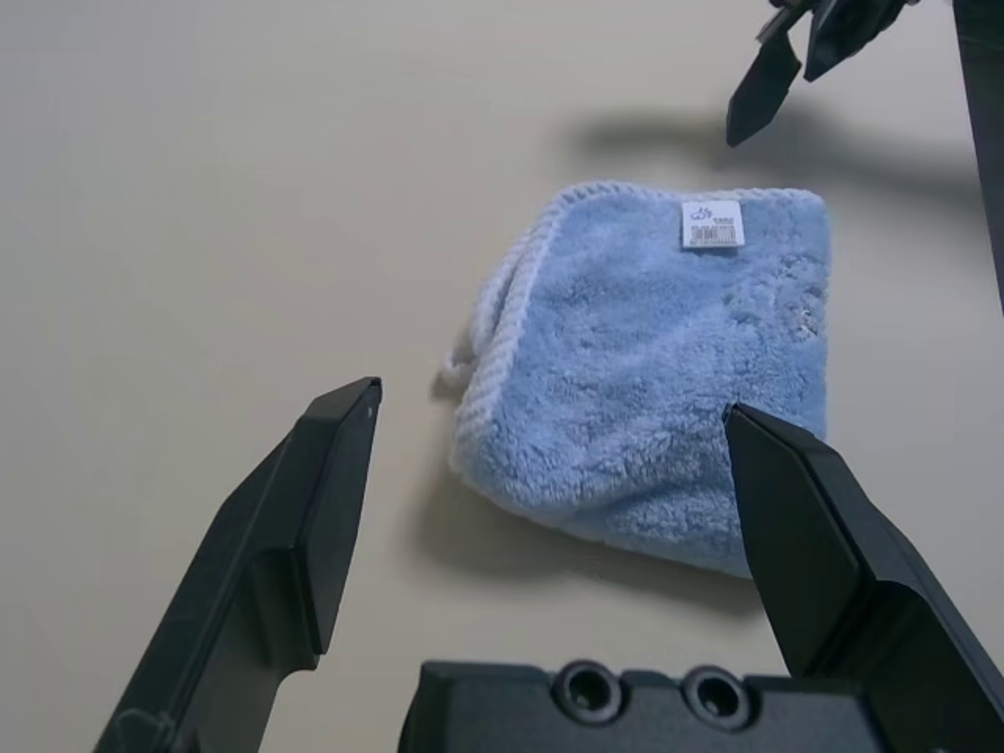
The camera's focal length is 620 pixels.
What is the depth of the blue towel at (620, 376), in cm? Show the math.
Real size ~ 14.3 cm
Edges: (444, 369), (824, 385)
Size in the image = sqrt((824 - 444)**2 + (385 - 369)**2) = 380 px
Distance = focal length * real size / size in the image = 620 * 14.3 / 380 = 23.3 cm
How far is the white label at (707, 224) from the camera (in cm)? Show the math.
Real size ~ 2.5 cm
Edges: (683, 224), (741, 224)
Size in the image = 741 - 683 = 58 px
Distance = focal length * real size / size in the image = 620 * 2.5 / 58 = 26.7 cm
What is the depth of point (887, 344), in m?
0.261
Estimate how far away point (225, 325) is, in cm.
27.7
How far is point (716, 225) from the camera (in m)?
0.273
